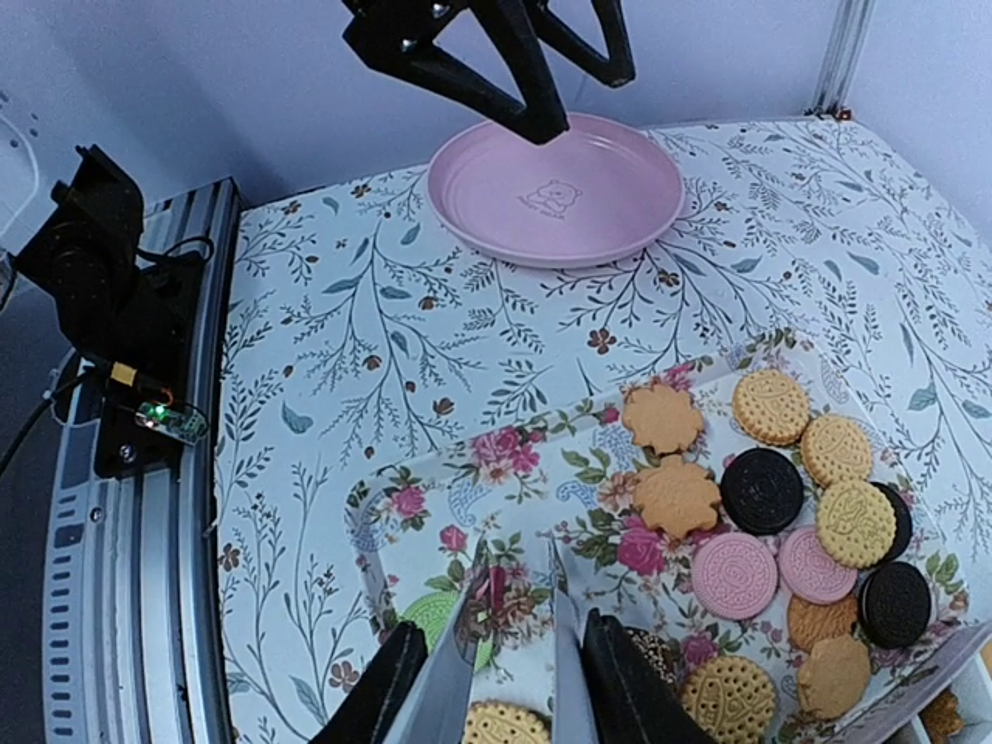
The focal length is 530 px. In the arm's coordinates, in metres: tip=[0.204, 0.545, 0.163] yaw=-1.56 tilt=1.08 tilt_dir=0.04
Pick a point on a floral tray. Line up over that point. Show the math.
Floral tray: pixel (515, 487)
Where the gripper would land: (523, 676)
Offset right in the image ~ -0.001 m
Offset up in the image ~ 0.097 m
Image right, in the arm's axes = (cos(yaw), sin(yaw)) = (cos(-1.56), sin(-1.56)) = (0.011, -1.000)
Image up, in the arm's axes = (-sin(yaw), cos(yaw)) = (1.000, 0.011)
Move = offset right * image right + offset up * image up = -0.001 * (0.011, -1.000) + 0.097 * (1.000, 0.011) = (0.097, 0.002) m
Target = tip + move = (0.204, 0.545) + (0.097, 0.002) = (0.301, 0.547) m
Distance to move = sqrt(0.097**2 + 0.002**2) = 0.097 m
Lined up already (within 0.02 m)? 0.097 >= 0.02, so no
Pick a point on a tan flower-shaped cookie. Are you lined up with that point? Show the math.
Tan flower-shaped cookie: pixel (662, 419)
Where the gripper would land: (523, 676)
Offset right in the image ~ 0.078 m
Offset up in the image ~ 0.124 m
Image right, in the arm's axes = (cos(yaw), sin(yaw)) = (cos(-1.56), sin(-1.56)) = (0.011, -1.000)
Image up, in the arm's axes = (-sin(yaw), cos(yaw)) = (1.000, 0.011)
Move = offset right * image right + offset up * image up = 0.078 * (0.011, -1.000) + 0.124 * (1.000, 0.011) = (0.125, -0.077) m
Target = tip + move = (0.204, 0.545) + (0.125, -0.077) = (0.329, 0.468) m
Distance to move = sqrt(0.125**2 + (-0.077)**2) = 0.147 m
Lined up (within 0.02 m)? 0.147 >= 0.02, so no
